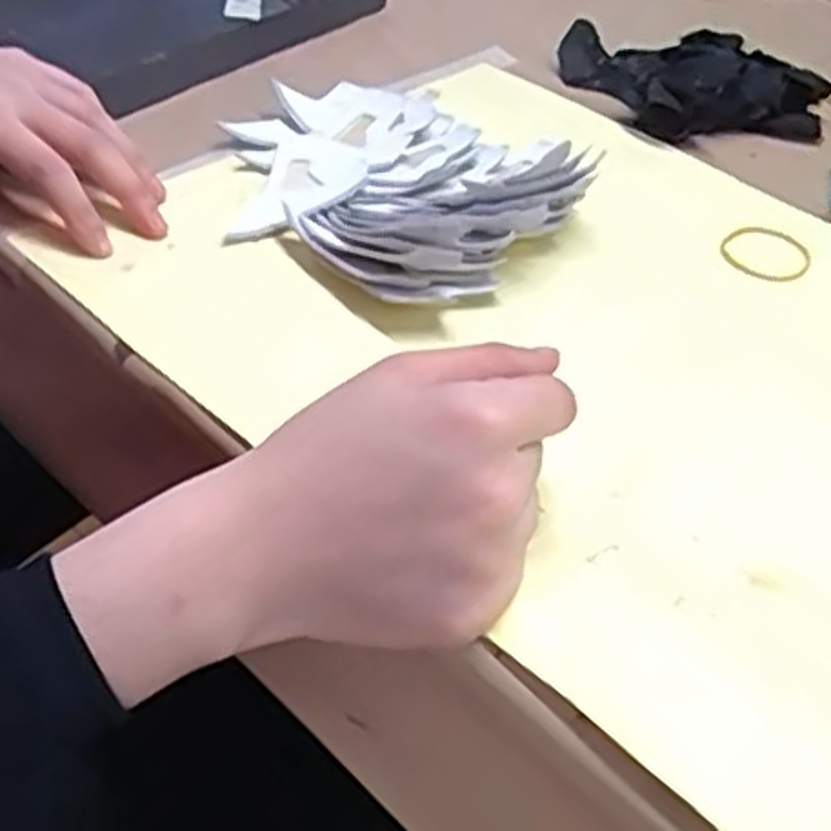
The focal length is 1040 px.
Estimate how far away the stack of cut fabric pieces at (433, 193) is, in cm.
49.1
